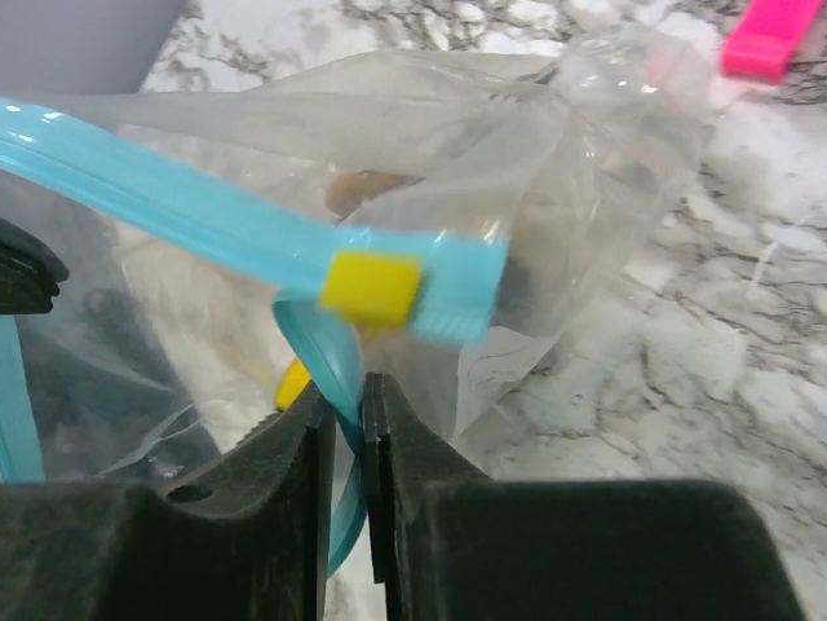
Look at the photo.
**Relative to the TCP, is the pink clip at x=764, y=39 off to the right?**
Yep.

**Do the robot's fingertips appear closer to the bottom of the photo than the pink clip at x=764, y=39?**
Yep.

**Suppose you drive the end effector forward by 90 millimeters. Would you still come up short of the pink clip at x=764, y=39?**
Yep.

